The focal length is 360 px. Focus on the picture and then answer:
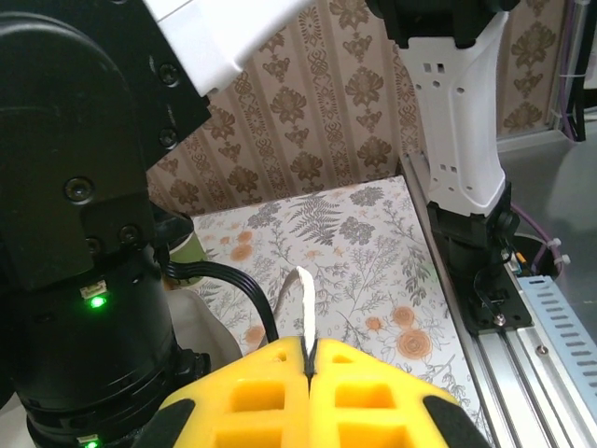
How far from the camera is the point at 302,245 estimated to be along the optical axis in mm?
615

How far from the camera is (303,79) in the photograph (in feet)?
2.109

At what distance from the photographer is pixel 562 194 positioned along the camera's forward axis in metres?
0.552

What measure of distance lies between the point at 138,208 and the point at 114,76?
34 millimetres

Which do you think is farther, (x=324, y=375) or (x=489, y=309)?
(x=489, y=309)

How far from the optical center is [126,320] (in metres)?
0.121

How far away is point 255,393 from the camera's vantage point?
7.2cm

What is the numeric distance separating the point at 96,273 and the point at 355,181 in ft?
2.319

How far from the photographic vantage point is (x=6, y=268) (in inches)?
3.33

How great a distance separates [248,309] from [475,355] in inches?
12.10

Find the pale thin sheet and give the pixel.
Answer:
(309,302)

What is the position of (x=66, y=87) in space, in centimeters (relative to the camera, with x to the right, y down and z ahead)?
(-5.0, -2.9, 7.6)

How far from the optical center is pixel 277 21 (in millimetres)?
133

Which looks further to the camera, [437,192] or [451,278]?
[451,278]

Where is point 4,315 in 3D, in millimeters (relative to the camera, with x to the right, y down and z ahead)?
(-85, 26, 103)

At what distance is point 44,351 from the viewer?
0.110m

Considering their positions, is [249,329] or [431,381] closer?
[431,381]

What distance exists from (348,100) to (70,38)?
634 millimetres
